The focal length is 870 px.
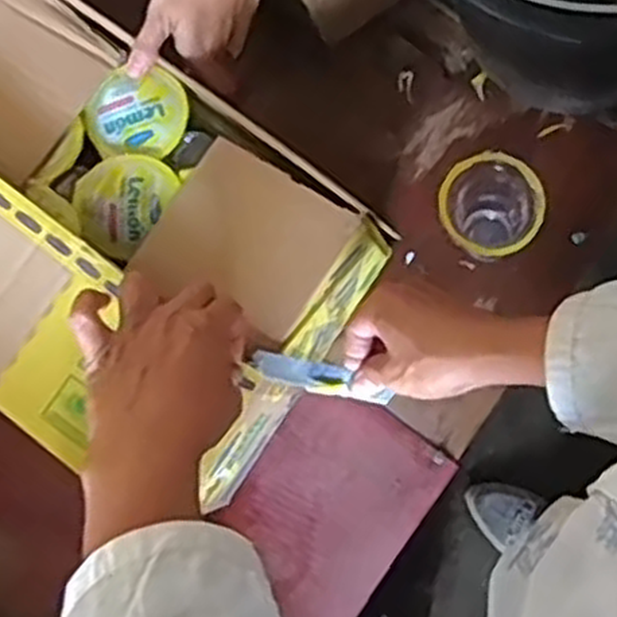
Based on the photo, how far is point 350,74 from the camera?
28.86 inches

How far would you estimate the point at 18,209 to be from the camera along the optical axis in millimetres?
605

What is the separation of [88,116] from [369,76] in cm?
23.3

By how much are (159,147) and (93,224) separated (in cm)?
6.8

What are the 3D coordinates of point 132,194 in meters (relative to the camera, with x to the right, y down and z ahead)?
(-0.117, -0.081, 0.627)

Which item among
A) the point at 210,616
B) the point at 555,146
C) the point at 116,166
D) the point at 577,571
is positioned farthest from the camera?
the point at 555,146

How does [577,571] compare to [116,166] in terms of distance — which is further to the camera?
[116,166]

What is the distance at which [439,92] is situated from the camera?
0.727 m

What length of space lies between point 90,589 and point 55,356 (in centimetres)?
21.6

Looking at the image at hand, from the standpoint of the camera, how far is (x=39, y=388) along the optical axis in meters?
0.608

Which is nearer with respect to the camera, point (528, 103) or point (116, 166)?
point (116, 166)

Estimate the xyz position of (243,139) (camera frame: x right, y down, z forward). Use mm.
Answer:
(-46, -127, 652)

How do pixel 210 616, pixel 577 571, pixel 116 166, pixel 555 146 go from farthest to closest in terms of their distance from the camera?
pixel 555 146 → pixel 116 166 → pixel 210 616 → pixel 577 571

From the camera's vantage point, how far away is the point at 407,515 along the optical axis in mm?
691

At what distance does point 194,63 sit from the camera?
0.638 meters

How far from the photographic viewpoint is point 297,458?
71.6 cm

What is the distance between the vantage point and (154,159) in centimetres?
62.5

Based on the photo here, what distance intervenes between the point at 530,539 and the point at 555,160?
0.318 meters

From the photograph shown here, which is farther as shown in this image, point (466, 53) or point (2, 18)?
point (466, 53)

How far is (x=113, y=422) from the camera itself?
18.75 inches

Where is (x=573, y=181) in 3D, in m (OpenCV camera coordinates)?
(0.220, -0.105, 0.688)

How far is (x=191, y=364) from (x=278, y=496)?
248mm

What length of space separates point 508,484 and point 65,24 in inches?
36.67
